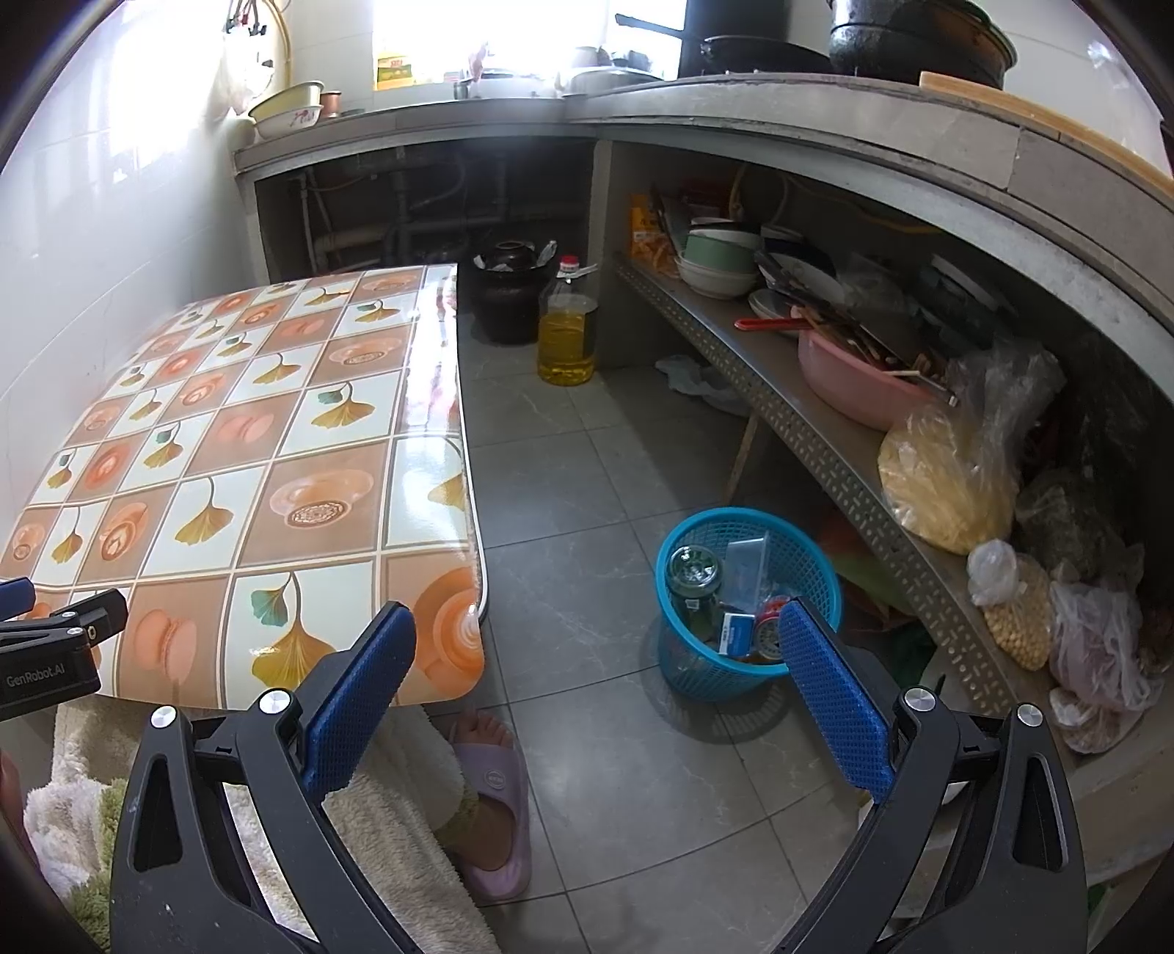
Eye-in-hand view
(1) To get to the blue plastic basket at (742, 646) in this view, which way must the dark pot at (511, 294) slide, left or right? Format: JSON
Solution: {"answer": "right"}
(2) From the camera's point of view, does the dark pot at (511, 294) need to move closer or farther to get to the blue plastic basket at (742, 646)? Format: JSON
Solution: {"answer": "closer"}
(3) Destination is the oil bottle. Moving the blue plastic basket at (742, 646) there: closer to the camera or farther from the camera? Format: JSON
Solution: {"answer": "farther"}
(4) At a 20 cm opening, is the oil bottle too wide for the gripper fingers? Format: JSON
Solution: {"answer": false}
